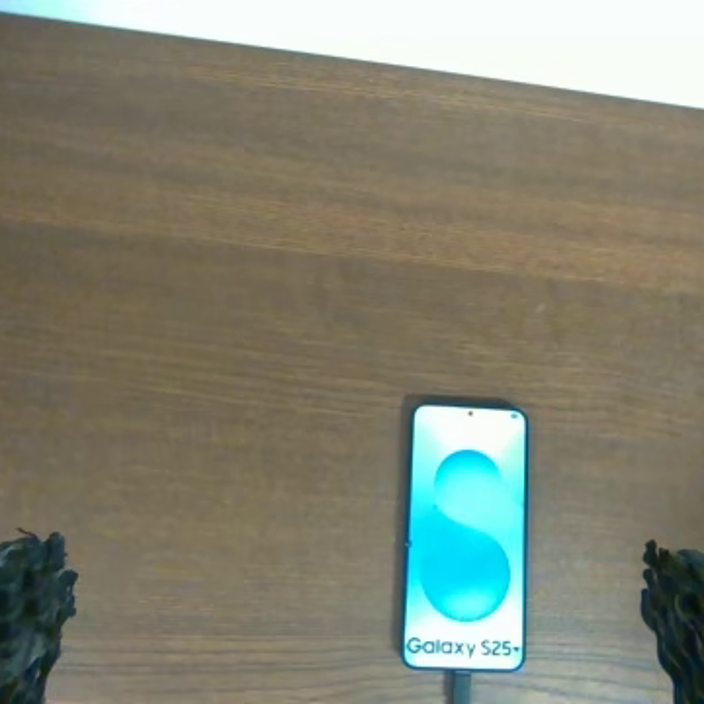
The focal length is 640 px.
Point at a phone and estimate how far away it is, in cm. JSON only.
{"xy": [468, 437], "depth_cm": 40.3}
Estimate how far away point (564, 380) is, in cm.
42.8
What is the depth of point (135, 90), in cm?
43.3
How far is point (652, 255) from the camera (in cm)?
45.3
